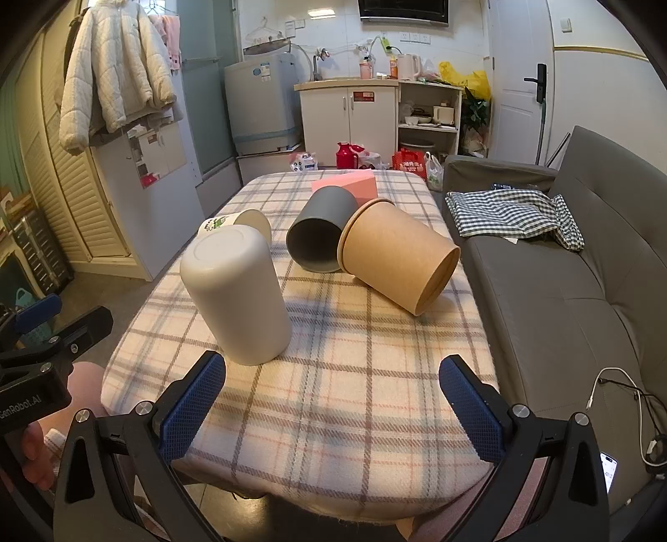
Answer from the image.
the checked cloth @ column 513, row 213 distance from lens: 0.710 m
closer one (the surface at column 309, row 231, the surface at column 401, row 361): The surface at column 401, row 361
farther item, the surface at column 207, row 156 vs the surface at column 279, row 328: The surface at column 207, row 156
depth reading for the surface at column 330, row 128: 1.689 m
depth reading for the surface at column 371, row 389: 0.185 m
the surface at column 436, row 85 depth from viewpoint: 1.349 m
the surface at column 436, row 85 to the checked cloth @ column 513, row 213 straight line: 1.335 m
